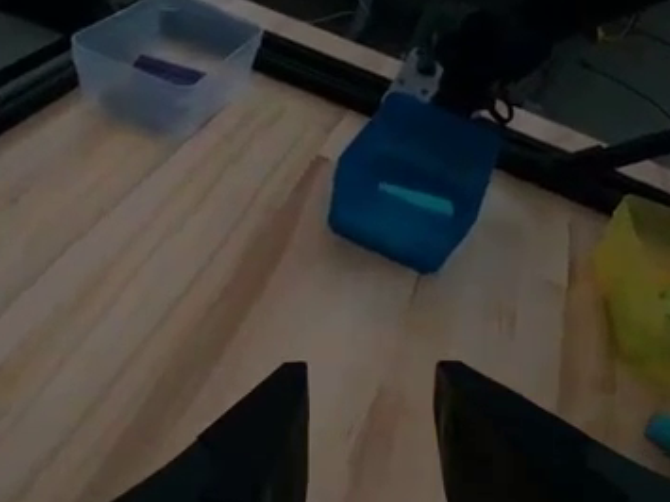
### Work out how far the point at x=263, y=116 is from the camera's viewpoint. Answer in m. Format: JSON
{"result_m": 0.672}

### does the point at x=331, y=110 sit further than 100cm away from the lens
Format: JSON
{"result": false}

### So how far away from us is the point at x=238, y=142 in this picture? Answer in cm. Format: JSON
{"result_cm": 62.3}

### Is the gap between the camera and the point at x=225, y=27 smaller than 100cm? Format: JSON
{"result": true}

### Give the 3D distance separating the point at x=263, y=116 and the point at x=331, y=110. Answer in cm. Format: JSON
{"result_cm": 9.0}

